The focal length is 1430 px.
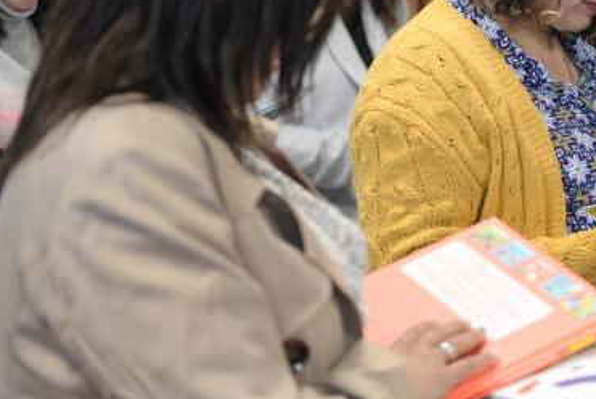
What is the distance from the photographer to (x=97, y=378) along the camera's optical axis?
3.94ft

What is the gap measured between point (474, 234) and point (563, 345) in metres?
0.21

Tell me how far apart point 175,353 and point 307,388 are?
0.49 ft

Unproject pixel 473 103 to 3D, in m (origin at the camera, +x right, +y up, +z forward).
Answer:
(0.25, 0.14, 2.04)

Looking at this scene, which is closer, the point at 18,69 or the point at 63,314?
the point at 63,314

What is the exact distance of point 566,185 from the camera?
2.10 m

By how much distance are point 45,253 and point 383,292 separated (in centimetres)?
52

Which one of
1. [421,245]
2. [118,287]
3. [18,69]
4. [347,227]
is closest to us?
[118,287]

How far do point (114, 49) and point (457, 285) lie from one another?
56 cm

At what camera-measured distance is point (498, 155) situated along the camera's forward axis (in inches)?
80.1

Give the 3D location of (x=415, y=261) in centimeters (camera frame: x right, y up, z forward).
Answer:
(14, -7, 166)

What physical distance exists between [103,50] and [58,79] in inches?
2.1

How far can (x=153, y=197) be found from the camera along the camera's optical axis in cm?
117

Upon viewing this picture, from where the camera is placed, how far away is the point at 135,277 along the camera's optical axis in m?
1.16

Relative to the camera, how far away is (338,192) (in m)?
2.90

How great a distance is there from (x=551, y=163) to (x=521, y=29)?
0.79 ft

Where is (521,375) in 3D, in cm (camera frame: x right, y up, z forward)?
(24, -19, 153)

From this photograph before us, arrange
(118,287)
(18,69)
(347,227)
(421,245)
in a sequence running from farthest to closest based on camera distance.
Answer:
1. (18,69)
2. (421,245)
3. (347,227)
4. (118,287)

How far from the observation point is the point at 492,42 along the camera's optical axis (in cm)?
213

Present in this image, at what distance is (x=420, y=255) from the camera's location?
167cm

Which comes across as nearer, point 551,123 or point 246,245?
point 246,245

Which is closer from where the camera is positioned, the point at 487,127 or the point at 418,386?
the point at 418,386

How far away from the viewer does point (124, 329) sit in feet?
3.83
